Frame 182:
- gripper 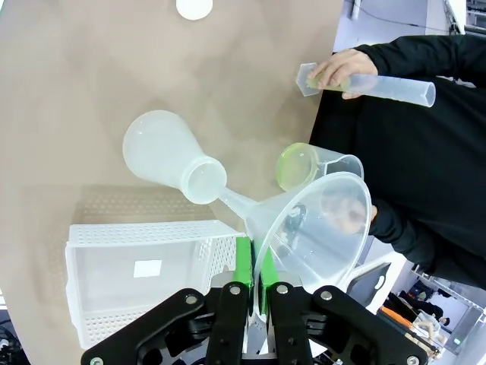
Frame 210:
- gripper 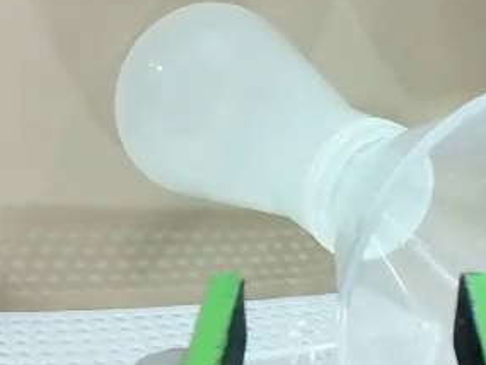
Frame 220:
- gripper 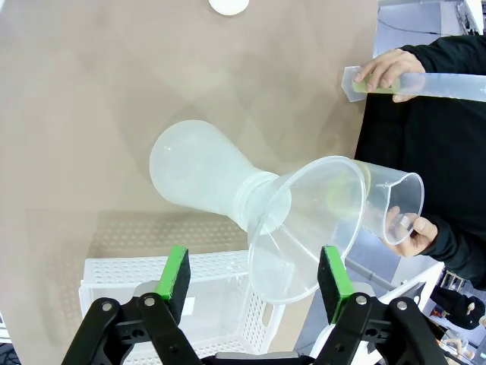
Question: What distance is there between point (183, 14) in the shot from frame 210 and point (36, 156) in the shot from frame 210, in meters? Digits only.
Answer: 0.11

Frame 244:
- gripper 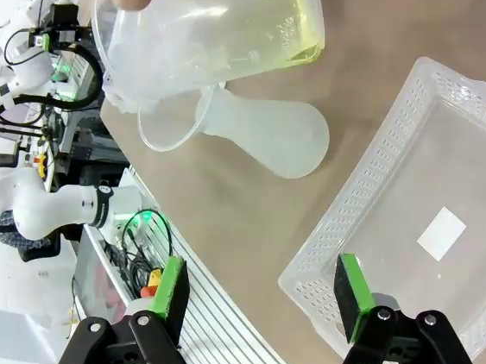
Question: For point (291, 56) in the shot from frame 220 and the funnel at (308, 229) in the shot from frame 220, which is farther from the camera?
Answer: point (291, 56) in the shot from frame 220

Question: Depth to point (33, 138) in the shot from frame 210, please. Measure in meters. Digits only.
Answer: 0.31

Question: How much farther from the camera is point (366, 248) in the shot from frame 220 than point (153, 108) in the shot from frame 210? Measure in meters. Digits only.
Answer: 2.00

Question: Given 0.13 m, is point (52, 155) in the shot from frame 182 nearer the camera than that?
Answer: no

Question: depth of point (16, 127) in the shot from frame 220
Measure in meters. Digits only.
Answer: 0.21

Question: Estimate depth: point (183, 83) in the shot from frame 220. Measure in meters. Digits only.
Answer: 0.30

